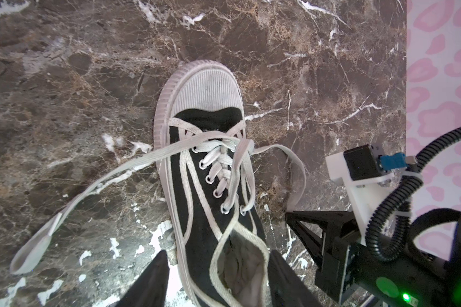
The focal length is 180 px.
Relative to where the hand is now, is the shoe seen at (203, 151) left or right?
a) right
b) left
b) left
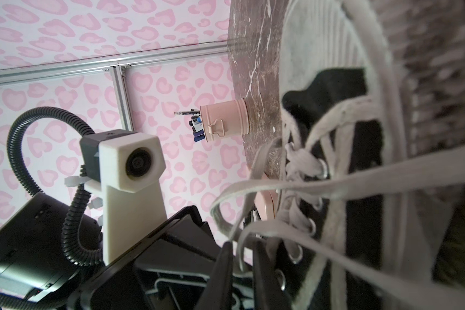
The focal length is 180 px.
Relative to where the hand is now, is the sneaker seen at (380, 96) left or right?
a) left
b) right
b) right
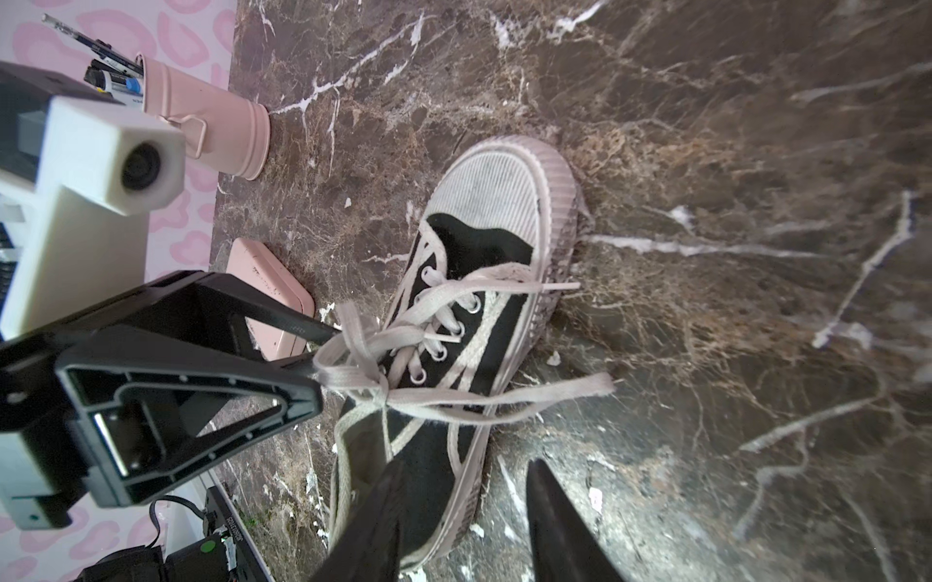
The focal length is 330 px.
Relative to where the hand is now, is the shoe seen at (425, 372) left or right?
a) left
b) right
a) left
